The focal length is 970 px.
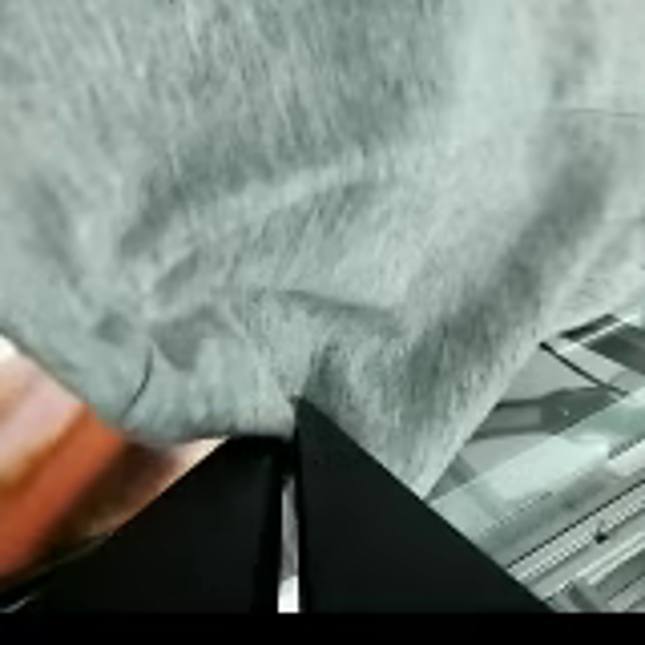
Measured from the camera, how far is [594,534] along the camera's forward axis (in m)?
0.45

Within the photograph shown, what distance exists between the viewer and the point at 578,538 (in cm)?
44.5

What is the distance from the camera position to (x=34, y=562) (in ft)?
0.75

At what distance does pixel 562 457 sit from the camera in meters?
0.38

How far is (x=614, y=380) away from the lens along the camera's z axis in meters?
0.38

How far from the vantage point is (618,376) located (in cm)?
37.8

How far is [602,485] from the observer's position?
0.44m

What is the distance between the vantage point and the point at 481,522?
1.215ft

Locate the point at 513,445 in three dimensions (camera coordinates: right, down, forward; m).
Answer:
(0.068, 0.044, 0.351)

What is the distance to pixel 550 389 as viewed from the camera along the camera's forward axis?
0.35 metres
